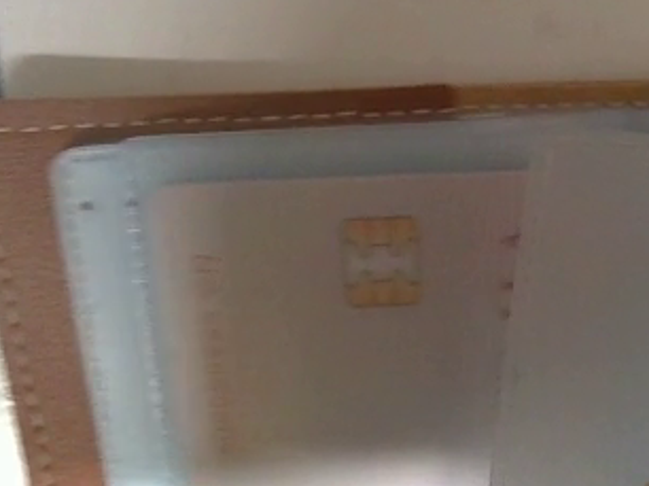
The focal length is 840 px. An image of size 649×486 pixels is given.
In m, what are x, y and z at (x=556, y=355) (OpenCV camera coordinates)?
(0.026, 0.013, 0.092)

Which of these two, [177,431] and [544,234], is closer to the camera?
[544,234]

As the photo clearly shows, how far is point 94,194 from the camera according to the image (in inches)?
4.14

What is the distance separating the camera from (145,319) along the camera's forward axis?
10.9cm

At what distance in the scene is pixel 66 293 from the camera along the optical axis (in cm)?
11.0

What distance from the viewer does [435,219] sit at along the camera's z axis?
9.6cm

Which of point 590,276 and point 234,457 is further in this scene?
point 234,457

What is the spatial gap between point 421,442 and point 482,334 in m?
0.017

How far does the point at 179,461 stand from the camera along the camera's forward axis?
11.3 centimetres

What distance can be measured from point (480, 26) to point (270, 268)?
1.53 inches

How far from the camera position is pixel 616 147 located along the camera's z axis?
88 millimetres

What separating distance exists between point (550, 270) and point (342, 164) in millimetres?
27

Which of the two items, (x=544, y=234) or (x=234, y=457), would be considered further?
(x=234, y=457)

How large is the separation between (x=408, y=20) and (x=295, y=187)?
2.4cm

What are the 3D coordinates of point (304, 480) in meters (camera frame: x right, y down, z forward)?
(-0.002, 0.031, 0.110)

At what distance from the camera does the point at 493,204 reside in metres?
0.095

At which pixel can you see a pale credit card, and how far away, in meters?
(340,346), 0.103 meters

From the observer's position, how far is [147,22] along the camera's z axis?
10.4 cm
